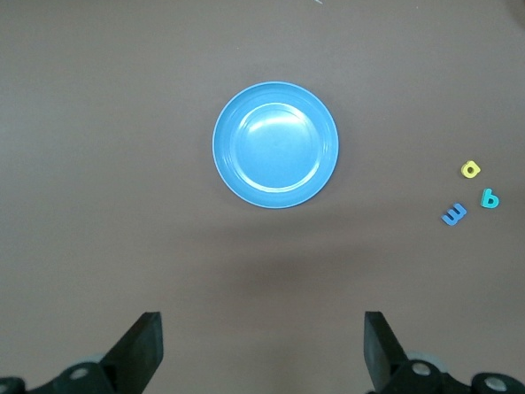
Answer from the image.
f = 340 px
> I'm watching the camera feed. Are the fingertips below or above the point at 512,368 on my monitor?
Above.
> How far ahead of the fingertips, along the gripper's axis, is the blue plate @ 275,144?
About 0.399 m.
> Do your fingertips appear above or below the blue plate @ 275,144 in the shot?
Below.
